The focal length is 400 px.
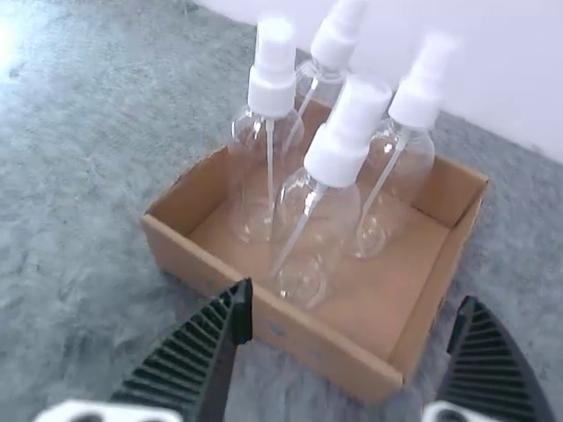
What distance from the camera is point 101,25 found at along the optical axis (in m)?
0.41

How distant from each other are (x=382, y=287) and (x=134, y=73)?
0.981 feet

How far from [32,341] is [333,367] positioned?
0.538ft

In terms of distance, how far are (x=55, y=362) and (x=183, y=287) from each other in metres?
0.07

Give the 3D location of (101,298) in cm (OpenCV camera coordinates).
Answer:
(-10.9, 5.0, 23.2)

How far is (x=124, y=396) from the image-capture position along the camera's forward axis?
3.16 inches

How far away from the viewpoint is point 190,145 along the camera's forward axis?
32.7cm

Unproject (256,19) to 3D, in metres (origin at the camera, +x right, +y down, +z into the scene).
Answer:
(-0.037, -0.213, 0.441)

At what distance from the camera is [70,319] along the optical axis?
0.734ft

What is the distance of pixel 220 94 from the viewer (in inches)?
14.67

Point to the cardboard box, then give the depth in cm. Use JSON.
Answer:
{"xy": [281, 328], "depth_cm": 20.5}

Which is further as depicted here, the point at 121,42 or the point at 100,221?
the point at 121,42

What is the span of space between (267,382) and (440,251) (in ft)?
0.49

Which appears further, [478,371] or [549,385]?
[549,385]

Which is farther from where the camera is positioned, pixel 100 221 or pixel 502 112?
pixel 502 112

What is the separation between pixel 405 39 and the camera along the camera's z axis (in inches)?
14.97

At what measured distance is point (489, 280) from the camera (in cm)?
27.3

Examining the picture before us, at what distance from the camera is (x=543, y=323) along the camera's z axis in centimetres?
25.9
